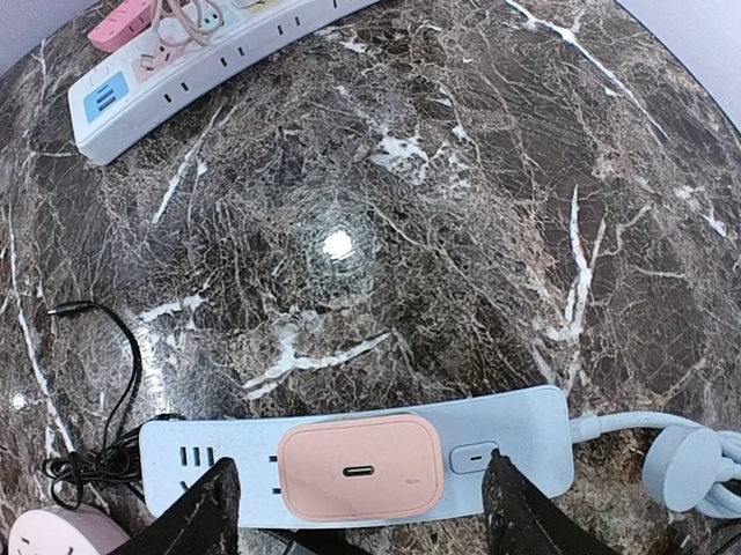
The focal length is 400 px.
Would a robot be mistaken if it reported that the pink plug-in charger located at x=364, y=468 appears right of the long white power strip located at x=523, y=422 in the camera image?
Options: no | yes
yes
To check whether a tray fits between them, you run a ruler from the pink plug-in charger toward the long white power strip. Which way in the picture does it point, left or right?
Options: right | left
right
